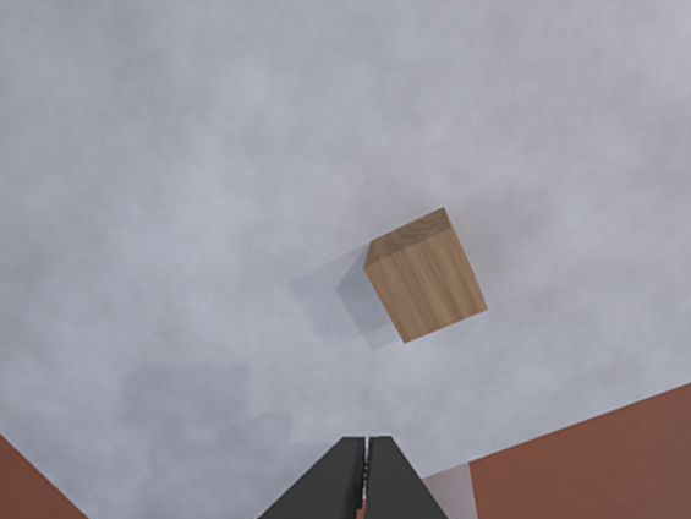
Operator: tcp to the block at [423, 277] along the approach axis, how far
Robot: Around 9.9cm
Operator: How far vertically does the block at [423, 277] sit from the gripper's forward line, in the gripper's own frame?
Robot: 2.0cm up
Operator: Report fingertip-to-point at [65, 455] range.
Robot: Around 33.3cm
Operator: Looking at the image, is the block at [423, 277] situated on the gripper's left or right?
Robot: Right
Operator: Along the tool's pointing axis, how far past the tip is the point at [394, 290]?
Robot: Around 10.0cm
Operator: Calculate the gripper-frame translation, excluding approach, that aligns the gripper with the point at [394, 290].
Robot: 0.8cm to the right, 1.2cm up
